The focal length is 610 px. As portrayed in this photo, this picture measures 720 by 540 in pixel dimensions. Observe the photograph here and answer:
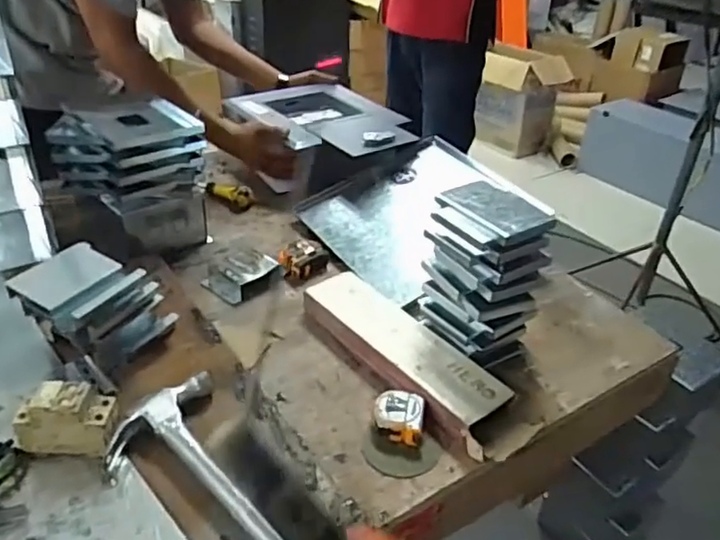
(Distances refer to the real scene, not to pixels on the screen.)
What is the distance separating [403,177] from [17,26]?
725 millimetres

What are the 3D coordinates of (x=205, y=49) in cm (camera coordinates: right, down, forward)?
(-34.0, -48.9, 136.3)

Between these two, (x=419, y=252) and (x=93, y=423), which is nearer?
(x=93, y=423)

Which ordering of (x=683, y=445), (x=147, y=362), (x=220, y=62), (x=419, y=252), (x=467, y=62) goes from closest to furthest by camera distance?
(x=147, y=362) → (x=419, y=252) → (x=683, y=445) → (x=220, y=62) → (x=467, y=62)

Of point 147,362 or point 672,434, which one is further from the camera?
point 672,434

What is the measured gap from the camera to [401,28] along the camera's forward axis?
5.424ft

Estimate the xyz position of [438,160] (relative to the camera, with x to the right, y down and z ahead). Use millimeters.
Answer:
(145, -201, 1112)

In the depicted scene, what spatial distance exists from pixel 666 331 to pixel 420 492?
151.6 centimetres

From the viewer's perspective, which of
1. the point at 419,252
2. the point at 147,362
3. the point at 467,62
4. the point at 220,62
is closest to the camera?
the point at 147,362

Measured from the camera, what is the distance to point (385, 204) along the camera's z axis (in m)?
1.078

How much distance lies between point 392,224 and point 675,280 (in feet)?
3.653

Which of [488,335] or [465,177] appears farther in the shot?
[465,177]

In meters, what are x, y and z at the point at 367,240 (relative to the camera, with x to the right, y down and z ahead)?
(0.013, -0.047, 0.984)

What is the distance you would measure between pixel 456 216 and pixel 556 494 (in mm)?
824

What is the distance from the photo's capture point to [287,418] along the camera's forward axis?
2.255 feet

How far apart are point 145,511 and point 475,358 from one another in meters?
0.390

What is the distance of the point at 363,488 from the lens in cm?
60.9

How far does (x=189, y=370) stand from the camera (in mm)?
723

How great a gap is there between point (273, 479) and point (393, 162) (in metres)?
0.883

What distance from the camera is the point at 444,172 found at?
1.086 m

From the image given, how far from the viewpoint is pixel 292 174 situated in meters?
1.121

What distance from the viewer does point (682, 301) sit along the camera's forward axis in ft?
5.732

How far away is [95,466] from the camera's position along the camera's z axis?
60.9 cm
